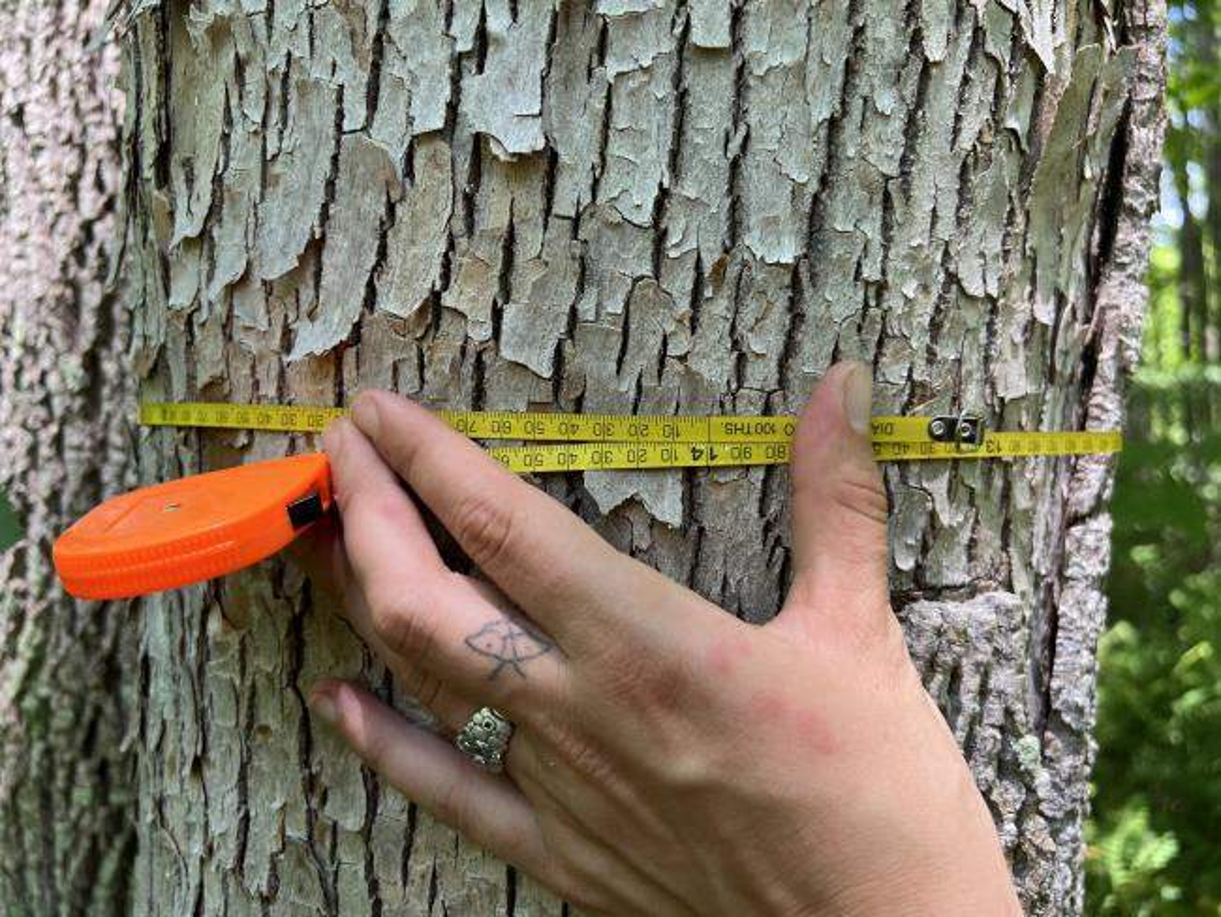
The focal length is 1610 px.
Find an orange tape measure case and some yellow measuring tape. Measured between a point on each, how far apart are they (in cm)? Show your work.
Orange tape measure case: at (192, 528), depth ≈ 38.3 cm
Yellow measuring tape: at (658, 433), depth ≈ 39.9 cm
Offset in the image plane ≈ 11.3 cm
Depth offset = 39.9 − 38.3 = 1.6 cm
Total distance = √(offset in the image plane² + depth offset²) = √(11.3² + 1.6²) = 11.4 cm
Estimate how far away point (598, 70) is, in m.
0.384
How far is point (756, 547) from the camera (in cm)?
40.5
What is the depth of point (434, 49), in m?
0.388
